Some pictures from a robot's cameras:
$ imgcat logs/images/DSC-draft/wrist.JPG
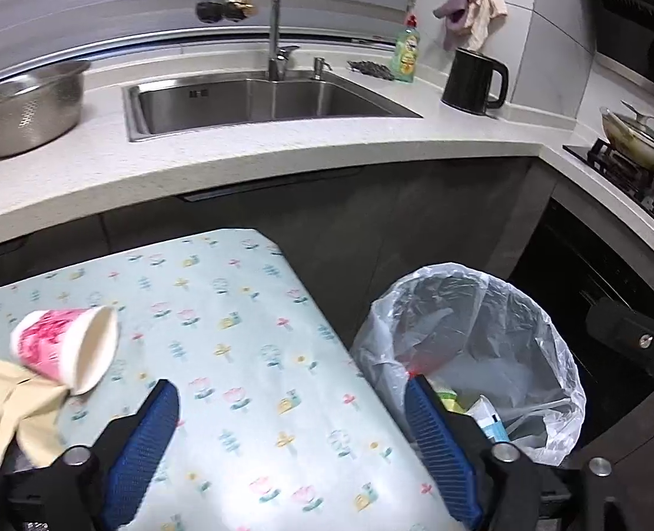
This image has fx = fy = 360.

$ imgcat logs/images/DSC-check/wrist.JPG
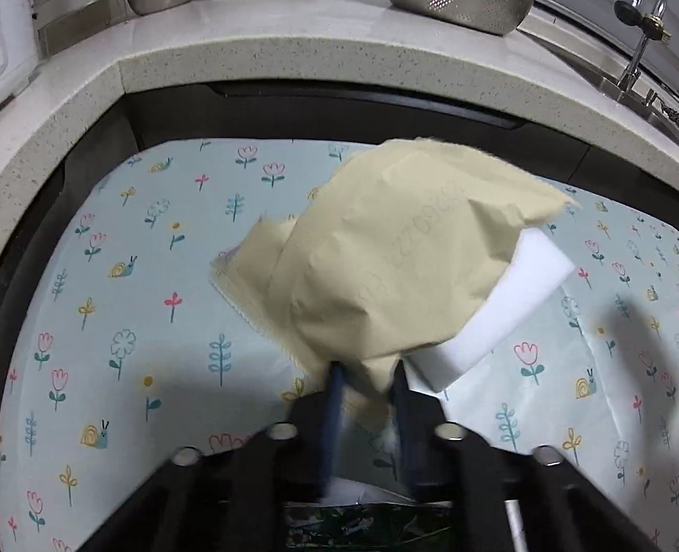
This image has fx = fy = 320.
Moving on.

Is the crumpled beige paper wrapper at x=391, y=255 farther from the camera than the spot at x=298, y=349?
no
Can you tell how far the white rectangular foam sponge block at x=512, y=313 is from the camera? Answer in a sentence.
The depth of the white rectangular foam sponge block at x=512, y=313 is 12.2 cm.
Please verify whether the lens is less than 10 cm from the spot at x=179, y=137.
no
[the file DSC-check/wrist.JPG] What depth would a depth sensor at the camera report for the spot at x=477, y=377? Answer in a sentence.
Looking through the camera, the spot at x=477, y=377 is about 13.6 cm away.
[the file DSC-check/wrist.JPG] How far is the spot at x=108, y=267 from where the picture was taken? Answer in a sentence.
Looking through the camera, the spot at x=108, y=267 is about 16.3 cm away.
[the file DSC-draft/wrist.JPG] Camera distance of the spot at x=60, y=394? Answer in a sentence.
Judging by eye, the spot at x=60, y=394 is 21.7 cm from the camera.
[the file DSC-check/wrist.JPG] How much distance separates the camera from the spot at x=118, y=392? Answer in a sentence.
Judging by eye, the spot at x=118, y=392 is 12.3 cm from the camera.
